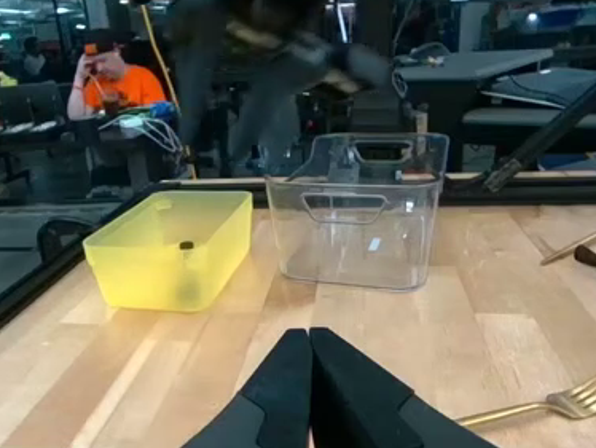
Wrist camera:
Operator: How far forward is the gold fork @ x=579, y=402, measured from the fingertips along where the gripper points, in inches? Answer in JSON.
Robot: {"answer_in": 7.3}
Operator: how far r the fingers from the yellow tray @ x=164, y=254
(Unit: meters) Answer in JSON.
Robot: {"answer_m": 0.372}
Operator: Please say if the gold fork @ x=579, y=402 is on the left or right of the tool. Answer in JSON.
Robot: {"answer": "right"}
